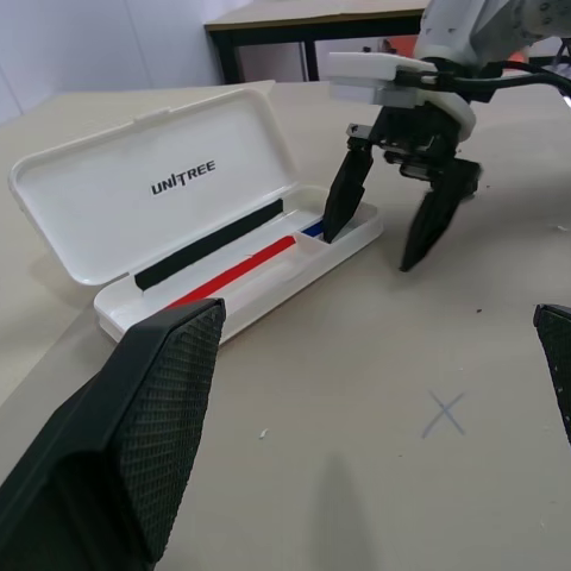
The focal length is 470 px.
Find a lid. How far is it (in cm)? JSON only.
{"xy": [119, 196], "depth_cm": 29.2}
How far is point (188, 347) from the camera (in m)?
0.081
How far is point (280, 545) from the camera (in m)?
0.166
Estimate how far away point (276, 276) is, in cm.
31.0
